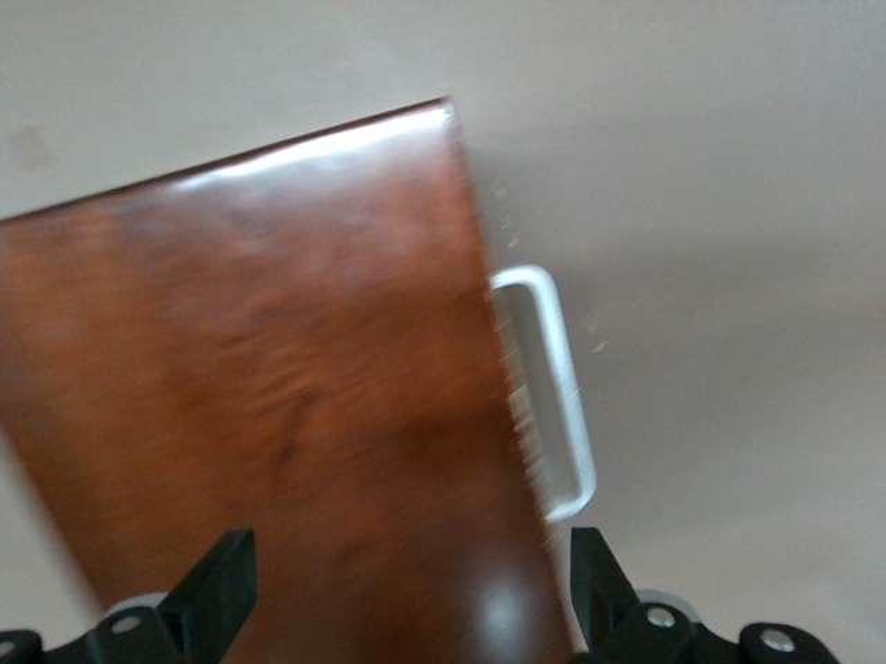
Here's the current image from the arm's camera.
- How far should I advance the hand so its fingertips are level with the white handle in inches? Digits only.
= 12.8
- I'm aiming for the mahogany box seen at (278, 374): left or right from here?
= left
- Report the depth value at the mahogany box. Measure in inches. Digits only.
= 10.3
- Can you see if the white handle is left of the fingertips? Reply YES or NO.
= NO
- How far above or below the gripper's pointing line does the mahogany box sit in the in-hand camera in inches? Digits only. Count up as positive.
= +1.4
